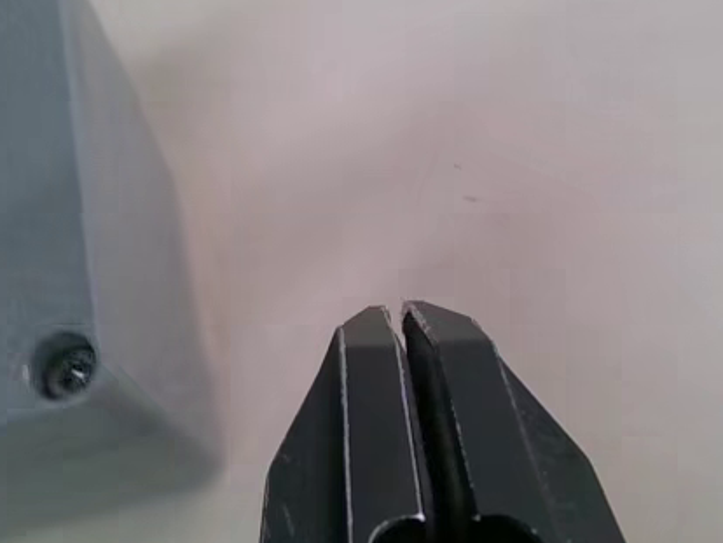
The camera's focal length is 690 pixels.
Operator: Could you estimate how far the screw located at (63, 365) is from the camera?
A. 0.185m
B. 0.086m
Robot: B
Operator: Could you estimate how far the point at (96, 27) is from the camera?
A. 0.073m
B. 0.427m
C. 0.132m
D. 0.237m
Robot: C
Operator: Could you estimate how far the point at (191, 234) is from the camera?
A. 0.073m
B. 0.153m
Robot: B
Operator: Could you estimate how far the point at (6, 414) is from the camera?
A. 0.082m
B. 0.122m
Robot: A
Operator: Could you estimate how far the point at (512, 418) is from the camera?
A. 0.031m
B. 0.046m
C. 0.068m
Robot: C
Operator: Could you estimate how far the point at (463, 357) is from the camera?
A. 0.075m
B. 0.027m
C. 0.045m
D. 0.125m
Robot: A
